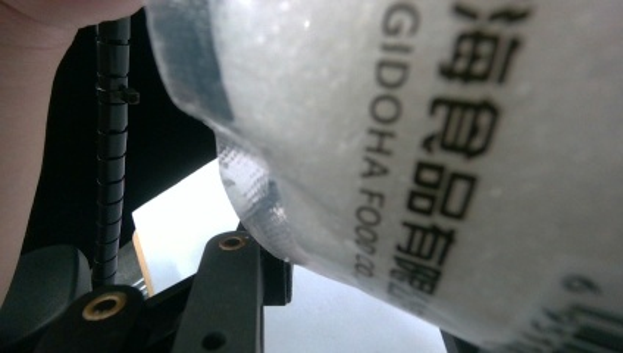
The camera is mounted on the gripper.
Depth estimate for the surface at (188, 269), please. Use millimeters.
294 mm
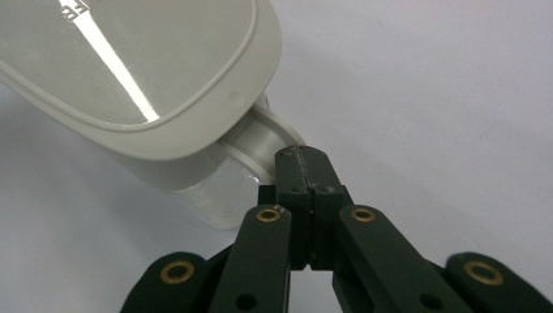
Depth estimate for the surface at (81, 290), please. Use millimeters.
180 mm
